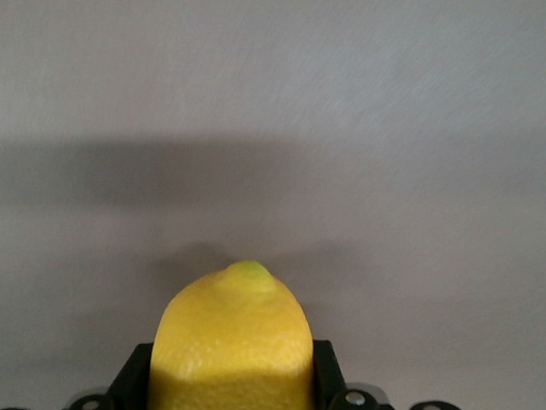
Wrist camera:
For this image, determine the depth of the spot at x=187, y=352. No need to be exact.
Answer:
Maybe 125 millimeters.
Give a pixel on a finely pitted lemon, and its distance along the optical axis in millimeters.
Answer:
x=231, y=369, 121 millimeters
